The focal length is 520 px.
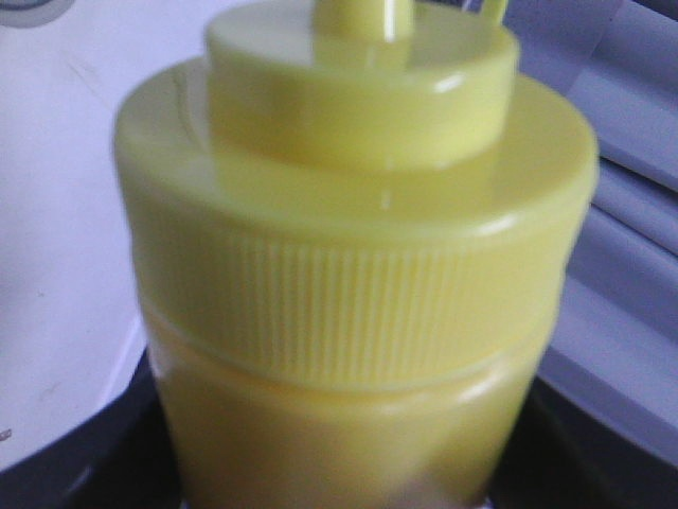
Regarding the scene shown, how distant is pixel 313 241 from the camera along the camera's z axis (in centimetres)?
4.8

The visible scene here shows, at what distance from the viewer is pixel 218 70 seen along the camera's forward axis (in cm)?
6.7

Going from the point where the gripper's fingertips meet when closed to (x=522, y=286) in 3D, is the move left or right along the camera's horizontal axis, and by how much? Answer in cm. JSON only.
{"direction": "right", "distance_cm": 1.8}

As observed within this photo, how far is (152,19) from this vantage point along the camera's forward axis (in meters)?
0.233

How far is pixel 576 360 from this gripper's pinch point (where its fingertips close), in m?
0.852

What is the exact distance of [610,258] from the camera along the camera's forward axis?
816 mm

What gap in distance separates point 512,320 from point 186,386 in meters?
0.040

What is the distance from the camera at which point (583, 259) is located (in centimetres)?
84.9

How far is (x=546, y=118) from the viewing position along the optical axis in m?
0.074

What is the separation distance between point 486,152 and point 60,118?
21.2 cm

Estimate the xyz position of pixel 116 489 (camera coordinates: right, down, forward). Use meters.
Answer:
(-0.029, 0.032, 0.069)

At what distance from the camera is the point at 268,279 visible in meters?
0.050

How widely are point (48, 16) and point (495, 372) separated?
164 millimetres

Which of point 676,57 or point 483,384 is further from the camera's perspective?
point 676,57

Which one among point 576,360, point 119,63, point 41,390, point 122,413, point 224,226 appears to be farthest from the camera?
point 576,360

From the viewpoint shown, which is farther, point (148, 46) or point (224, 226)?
point (148, 46)

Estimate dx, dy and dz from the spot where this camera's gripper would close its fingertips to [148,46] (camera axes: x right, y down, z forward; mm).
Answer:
(-88, -121, 123)

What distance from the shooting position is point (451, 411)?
0.199 ft

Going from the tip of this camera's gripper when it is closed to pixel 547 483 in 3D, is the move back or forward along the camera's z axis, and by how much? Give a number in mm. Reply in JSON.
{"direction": "back", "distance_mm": 42}

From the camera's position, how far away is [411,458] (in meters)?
0.063

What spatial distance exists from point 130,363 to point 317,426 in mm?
350

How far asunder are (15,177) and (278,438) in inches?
8.19

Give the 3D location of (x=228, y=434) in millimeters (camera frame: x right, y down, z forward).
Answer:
(-13, 24, 66)

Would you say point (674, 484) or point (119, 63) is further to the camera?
point (119, 63)

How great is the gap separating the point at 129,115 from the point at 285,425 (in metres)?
0.042

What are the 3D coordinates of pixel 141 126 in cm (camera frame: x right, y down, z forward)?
(-2.3, -1.4, 6.2)

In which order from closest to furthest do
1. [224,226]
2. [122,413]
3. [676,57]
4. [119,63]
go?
[224,226], [122,413], [119,63], [676,57]
